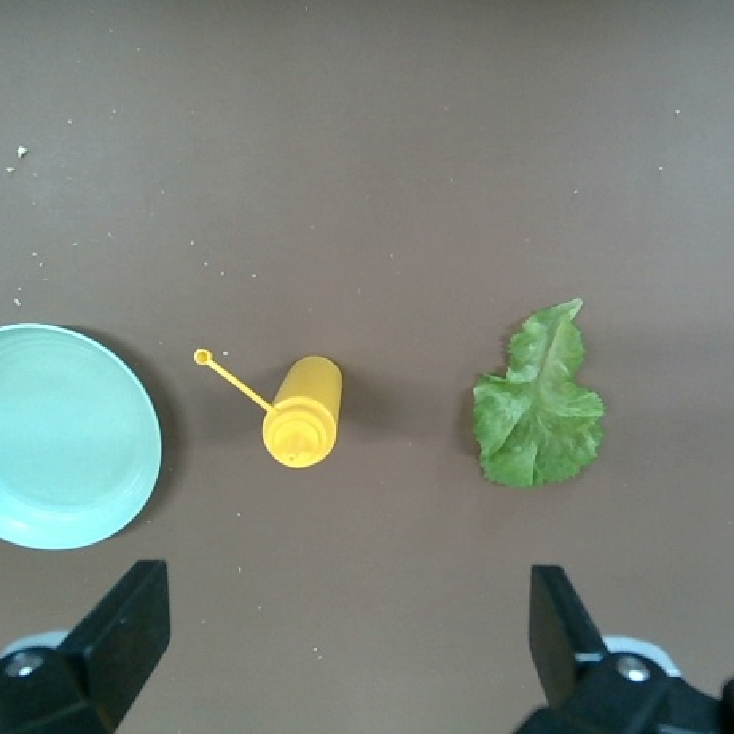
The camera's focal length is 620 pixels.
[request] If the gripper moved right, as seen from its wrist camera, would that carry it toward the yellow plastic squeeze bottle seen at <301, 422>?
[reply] no
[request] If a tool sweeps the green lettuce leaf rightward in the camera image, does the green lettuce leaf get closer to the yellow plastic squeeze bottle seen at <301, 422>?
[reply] no
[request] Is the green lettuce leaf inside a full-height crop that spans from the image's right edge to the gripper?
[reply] yes
